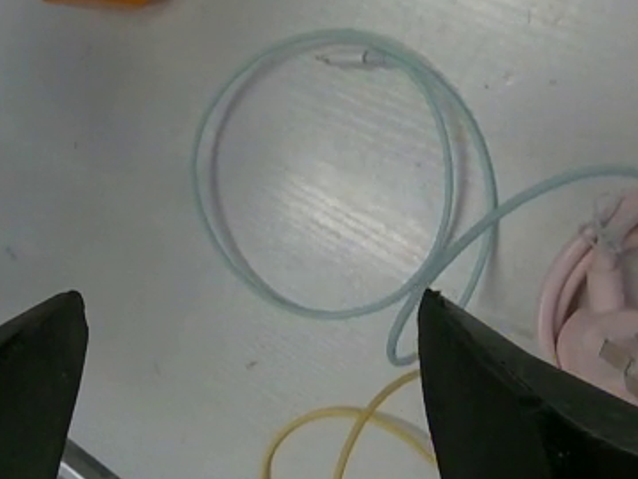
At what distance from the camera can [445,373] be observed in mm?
125

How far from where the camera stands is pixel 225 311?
34.2 cm

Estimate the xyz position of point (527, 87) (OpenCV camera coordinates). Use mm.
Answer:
(79, -58, 270)

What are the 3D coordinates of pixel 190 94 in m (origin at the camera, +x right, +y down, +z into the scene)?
(-0.062, -0.069, 0.329)

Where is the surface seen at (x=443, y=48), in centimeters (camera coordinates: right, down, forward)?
(4.9, -7.6, 27.9)

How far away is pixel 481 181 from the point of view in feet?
0.93

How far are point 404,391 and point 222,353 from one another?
0.09 metres

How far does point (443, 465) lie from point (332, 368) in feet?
0.65

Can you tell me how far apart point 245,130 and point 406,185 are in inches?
3.16

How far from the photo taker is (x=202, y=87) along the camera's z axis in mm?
326

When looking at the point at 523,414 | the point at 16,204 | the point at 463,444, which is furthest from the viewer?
the point at 16,204

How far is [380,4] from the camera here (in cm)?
28.6

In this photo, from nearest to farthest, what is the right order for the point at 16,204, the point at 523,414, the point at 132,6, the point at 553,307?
the point at 523,414 < the point at 553,307 < the point at 132,6 < the point at 16,204

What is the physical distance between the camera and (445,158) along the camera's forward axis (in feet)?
0.94

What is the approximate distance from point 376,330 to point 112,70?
184 mm

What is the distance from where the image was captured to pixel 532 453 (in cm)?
8.3

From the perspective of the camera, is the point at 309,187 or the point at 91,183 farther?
the point at 91,183

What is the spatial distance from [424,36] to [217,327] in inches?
6.65

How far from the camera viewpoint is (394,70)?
0.945ft

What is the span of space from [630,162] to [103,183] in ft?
0.81

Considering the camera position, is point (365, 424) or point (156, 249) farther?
point (156, 249)

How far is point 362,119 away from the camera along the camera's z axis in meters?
0.30

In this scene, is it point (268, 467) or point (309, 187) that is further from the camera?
point (268, 467)
